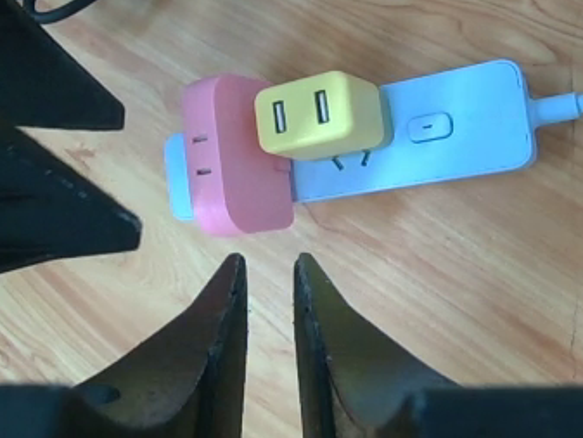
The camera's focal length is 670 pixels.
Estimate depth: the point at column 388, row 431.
0.04 m.
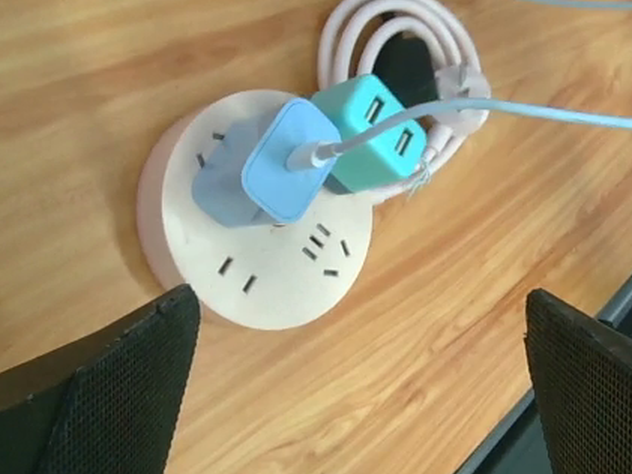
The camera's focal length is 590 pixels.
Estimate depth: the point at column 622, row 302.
0.45 m.
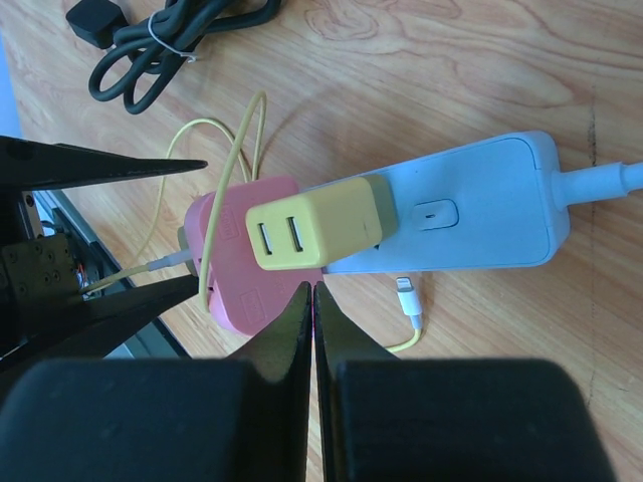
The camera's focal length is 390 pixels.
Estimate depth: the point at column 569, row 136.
0.13 m.
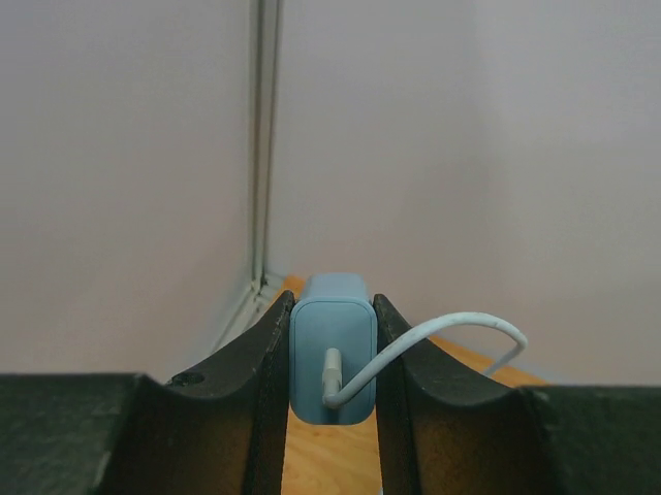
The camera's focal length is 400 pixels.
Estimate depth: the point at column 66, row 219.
0.32 m.
